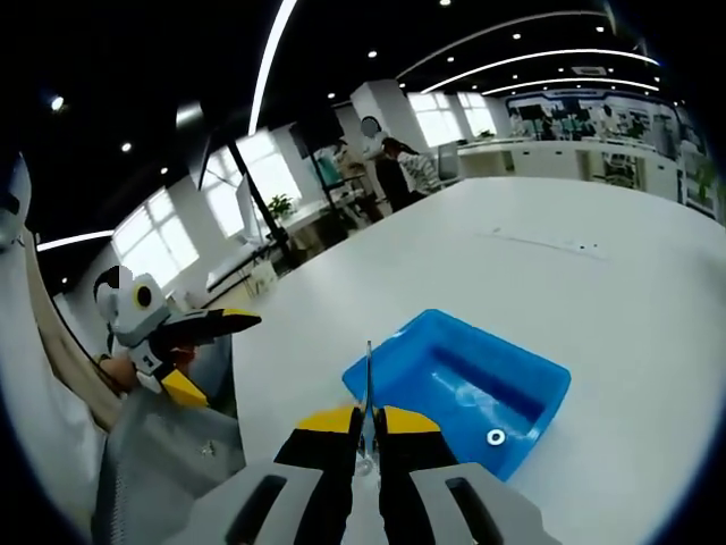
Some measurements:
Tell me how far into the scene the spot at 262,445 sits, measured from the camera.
Roughly 0.23 m from the viewpoint.
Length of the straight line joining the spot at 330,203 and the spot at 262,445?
1.84 m or so.
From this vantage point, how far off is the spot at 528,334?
0.22 m or so.
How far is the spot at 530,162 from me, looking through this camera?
Looks like 1.78 m.
